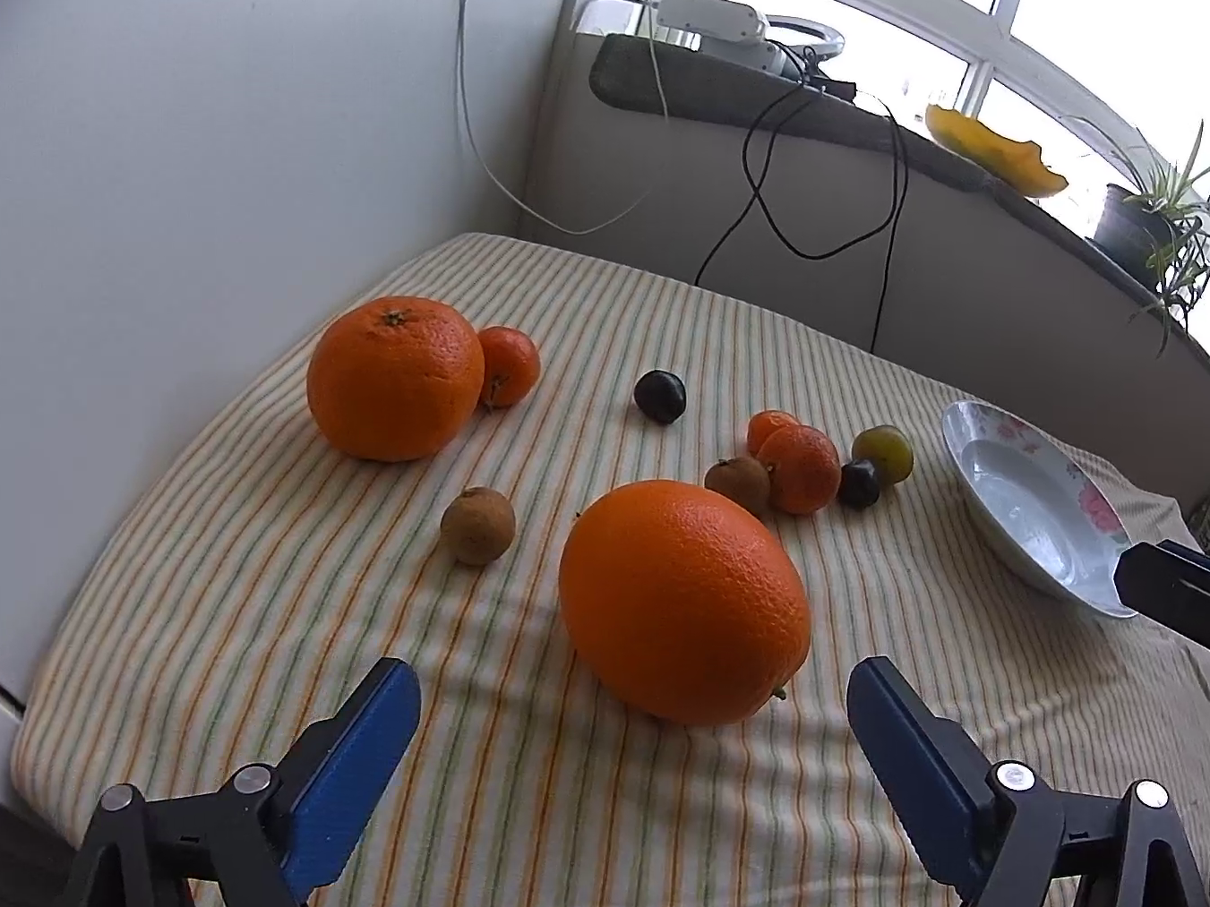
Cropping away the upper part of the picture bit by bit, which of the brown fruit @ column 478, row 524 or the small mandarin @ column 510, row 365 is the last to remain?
the brown fruit
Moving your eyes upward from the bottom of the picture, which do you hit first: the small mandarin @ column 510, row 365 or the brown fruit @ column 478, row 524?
the brown fruit
